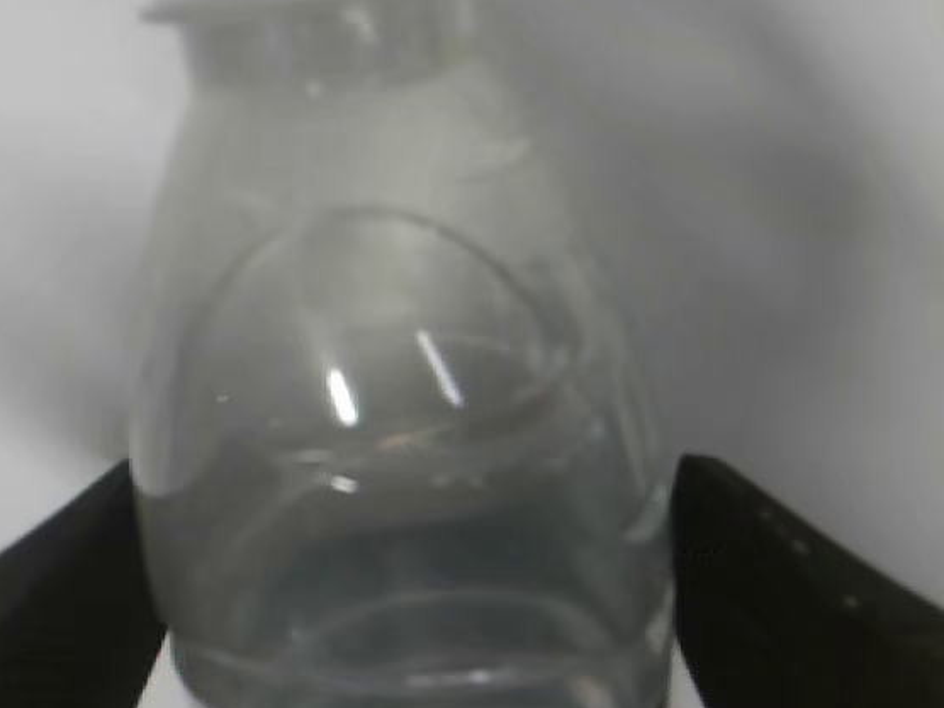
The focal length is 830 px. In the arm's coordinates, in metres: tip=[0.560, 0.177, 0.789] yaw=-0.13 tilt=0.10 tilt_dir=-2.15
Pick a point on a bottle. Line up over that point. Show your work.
Bottle: at (398, 467)
Spot straight below the gripper: (420, 528)
Gap right in the image ≈ -0.004 m
Gap up in the image ≈ 0.006 m
Image right, in the arm's axes = (cos(yaw), sin(yaw)) = (cos(-0.13), sin(-0.13)) = (0.992, -0.130)
Image up, in the arm's axes = (-sin(yaw), cos(yaw)) = (0.130, 0.992)
Move = gap right · image right + gap up · image up = -0.004 · (0.992, -0.130) + 0.006 · (0.130, 0.992) = (-0.003, 0.006) m
Goal = tip + move = (0.560, 0.177) + (-0.003, 0.006) = (0.557, 0.183) m
Length of the move = √((-0.003)² + 0.006²) = 0.007 m
Lined up before the move (within 0.02 m)? 0.007 < 0.02, so yes
